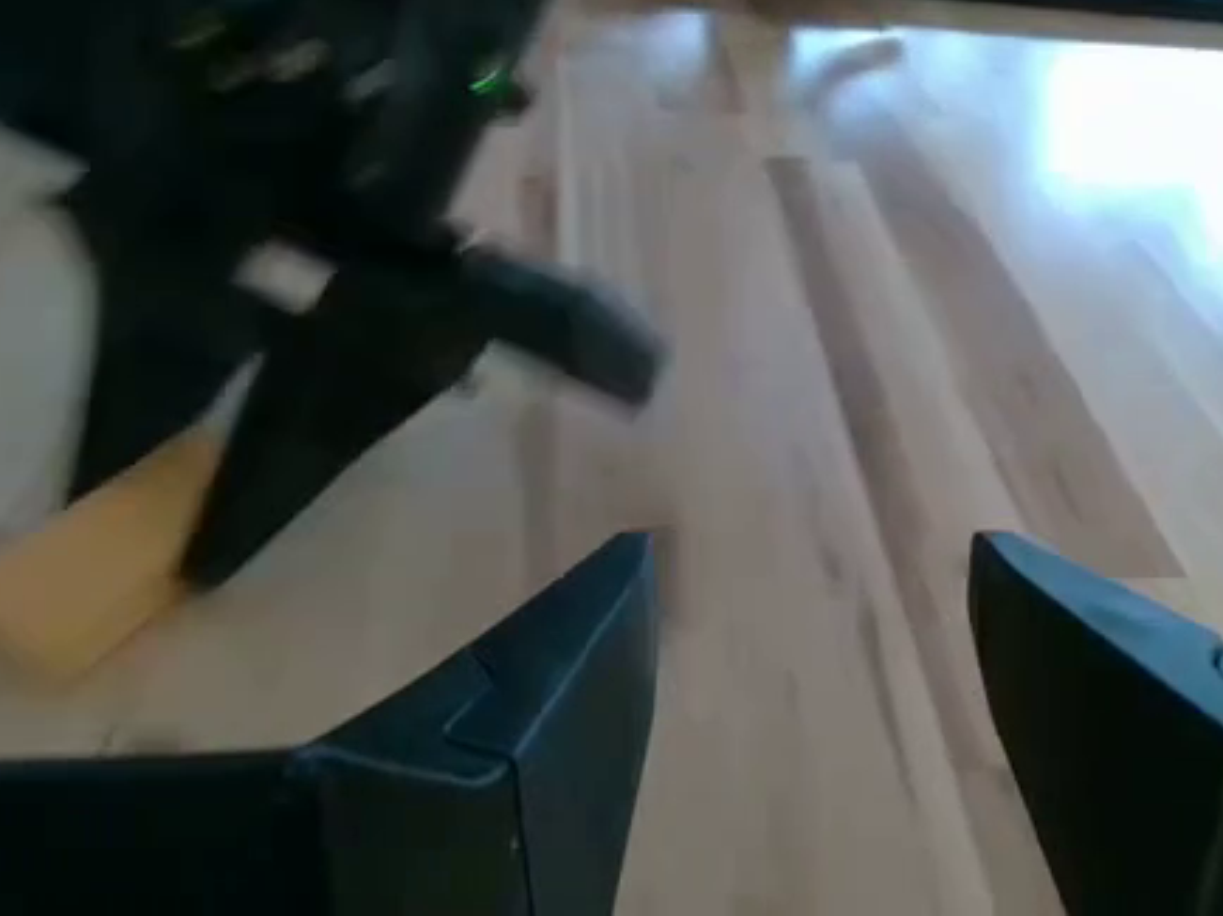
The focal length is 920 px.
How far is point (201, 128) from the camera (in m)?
0.167
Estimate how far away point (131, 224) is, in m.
0.195
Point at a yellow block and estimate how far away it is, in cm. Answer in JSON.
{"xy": [60, 596], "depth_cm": 19.4}
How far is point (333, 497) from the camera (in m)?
0.239
